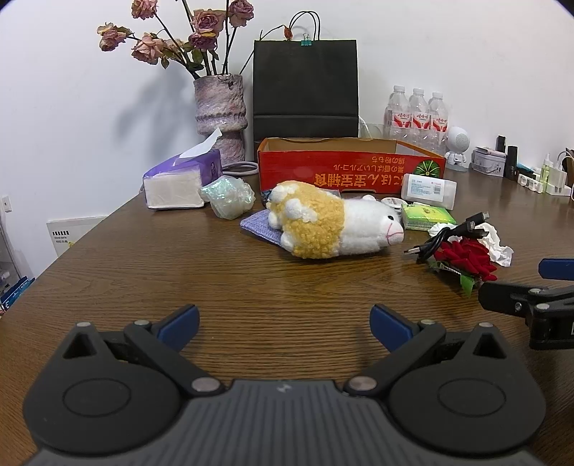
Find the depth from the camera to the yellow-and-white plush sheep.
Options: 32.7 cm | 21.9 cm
21.9 cm
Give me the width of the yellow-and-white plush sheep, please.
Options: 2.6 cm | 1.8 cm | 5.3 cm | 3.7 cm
5.3 cm
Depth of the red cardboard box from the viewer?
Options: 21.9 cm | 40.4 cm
40.4 cm
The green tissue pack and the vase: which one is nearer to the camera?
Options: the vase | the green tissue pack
the green tissue pack
